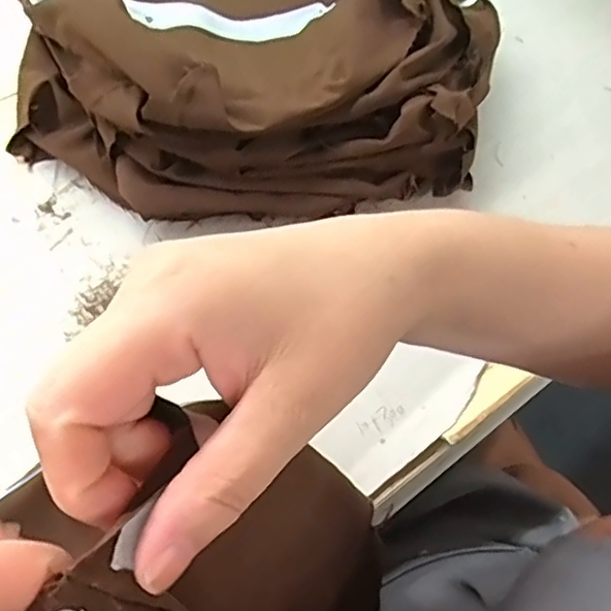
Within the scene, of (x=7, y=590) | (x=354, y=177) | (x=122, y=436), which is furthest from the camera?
(x=354, y=177)

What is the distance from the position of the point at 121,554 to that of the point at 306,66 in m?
0.439

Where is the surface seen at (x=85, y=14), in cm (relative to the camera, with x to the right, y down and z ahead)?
(-15.2, -20.1, 46.0)

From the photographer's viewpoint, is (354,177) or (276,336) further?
(354,177)

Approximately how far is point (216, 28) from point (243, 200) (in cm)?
15.0

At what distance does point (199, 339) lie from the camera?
16.5 centimetres

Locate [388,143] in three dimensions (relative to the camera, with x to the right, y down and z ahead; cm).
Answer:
(6.0, -11.6, 46.7)

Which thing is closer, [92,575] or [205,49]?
[92,575]

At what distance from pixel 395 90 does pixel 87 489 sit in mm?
380

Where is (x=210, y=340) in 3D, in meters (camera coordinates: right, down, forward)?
(-0.024, 0.009, 0.166)

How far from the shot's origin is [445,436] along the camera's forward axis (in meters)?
0.403

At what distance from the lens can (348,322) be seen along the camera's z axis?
180 mm

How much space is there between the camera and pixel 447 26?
48.4cm

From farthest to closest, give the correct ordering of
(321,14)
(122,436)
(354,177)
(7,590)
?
1. (321,14)
2. (354,177)
3. (122,436)
4. (7,590)

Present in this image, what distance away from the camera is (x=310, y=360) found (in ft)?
0.572

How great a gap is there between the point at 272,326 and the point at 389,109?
1.125 ft

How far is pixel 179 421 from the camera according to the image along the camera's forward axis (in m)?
0.193

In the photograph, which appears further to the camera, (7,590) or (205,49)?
(205,49)

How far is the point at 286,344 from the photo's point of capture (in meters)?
0.173

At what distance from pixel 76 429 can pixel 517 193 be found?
437 millimetres

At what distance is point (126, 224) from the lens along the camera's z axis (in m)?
0.493

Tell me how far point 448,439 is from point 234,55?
340 mm

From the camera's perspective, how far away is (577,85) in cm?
55.5
